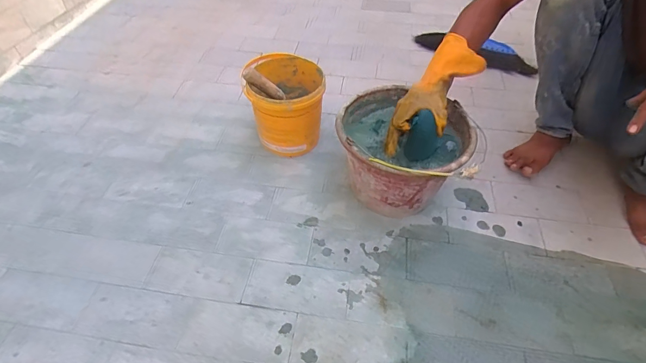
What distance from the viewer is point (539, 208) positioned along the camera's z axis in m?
0.902

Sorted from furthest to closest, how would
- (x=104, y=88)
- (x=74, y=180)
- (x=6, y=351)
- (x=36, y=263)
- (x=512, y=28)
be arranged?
(x=512, y=28) > (x=104, y=88) > (x=74, y=180) > (x=36, y=263) > (x=6, y=351)

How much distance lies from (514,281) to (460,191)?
240mm

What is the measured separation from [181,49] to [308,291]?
102.7 cm

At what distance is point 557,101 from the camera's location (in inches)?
35.78

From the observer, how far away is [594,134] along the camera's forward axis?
37.31 inches

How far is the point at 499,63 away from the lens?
133.2 centimetres

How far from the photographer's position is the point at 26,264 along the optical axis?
80.2 cm

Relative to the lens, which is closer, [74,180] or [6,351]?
[6,351]

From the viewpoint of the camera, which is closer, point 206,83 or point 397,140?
point 397,140

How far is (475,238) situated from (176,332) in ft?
2.101

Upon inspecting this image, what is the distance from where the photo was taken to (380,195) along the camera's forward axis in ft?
2.697

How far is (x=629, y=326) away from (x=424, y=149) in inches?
19.52

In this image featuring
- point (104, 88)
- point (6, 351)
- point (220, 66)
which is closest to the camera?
point (6, 351)

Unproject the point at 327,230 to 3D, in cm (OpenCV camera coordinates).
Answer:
(0.9, 10.8, 85.0)

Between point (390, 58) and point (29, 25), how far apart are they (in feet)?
4.307

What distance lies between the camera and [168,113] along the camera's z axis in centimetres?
118.0

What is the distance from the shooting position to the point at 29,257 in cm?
81.3

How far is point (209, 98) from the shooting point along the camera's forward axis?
1255mm

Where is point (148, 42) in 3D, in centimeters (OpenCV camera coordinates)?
(-63.1, -50.2, 137.3)

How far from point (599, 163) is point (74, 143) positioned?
4.625 ft

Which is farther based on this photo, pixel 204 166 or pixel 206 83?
pixel 206 83

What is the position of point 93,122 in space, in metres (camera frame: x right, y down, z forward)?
(-0.676, -0.174, 1.116)
